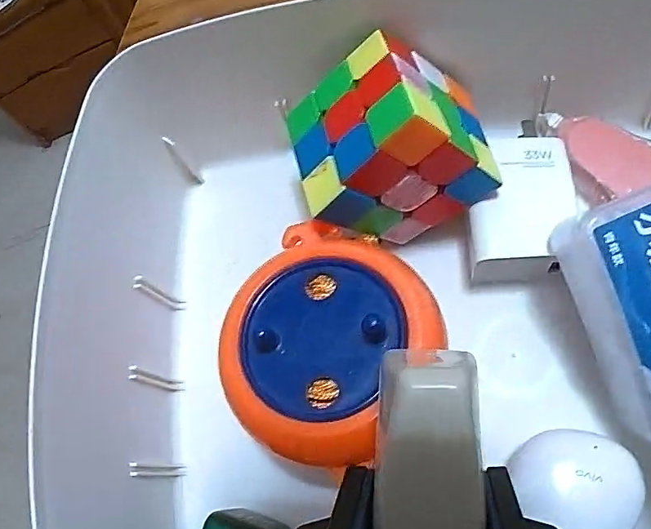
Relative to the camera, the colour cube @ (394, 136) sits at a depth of 152 mm.
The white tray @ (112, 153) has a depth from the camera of 189 mm.
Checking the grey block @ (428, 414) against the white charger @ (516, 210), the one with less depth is the grey block.
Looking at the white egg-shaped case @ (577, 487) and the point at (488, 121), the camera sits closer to the white egg-shaped case @ (577, 487).
